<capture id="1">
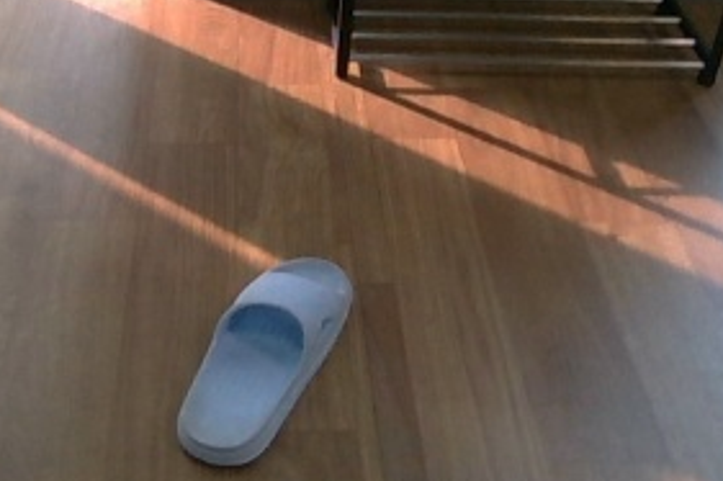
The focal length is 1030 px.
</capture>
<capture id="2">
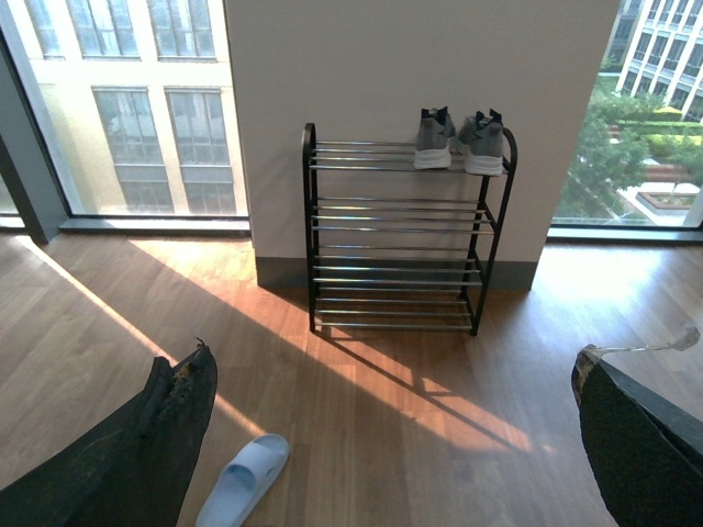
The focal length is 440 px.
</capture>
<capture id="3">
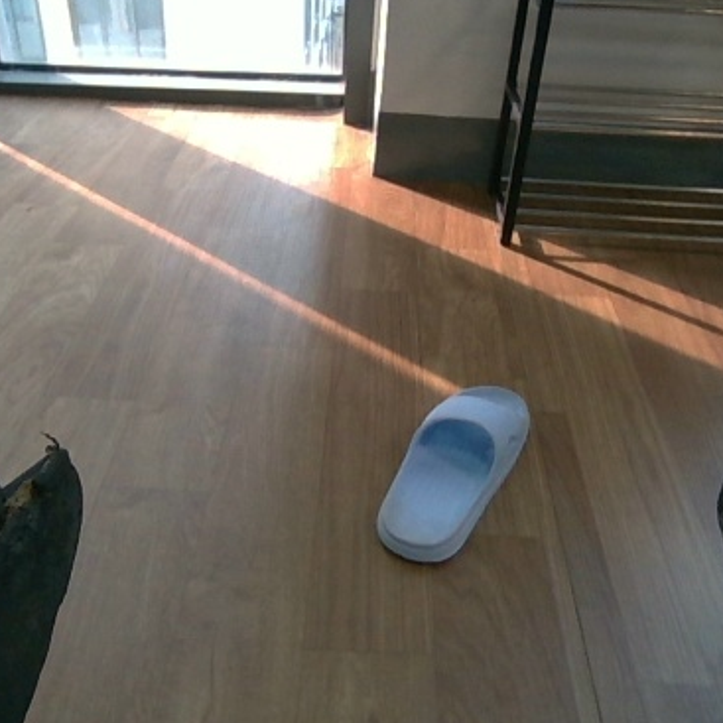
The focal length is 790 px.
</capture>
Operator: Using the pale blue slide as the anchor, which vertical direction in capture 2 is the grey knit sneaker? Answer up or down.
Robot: up
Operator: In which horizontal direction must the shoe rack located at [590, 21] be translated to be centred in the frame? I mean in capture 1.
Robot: left
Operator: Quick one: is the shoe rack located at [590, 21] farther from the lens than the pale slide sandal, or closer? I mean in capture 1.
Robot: farther
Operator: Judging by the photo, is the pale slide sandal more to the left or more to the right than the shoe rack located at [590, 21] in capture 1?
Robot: left
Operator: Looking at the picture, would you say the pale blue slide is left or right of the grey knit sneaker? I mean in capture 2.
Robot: left
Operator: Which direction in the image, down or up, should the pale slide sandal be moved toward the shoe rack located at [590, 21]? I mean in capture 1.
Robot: up
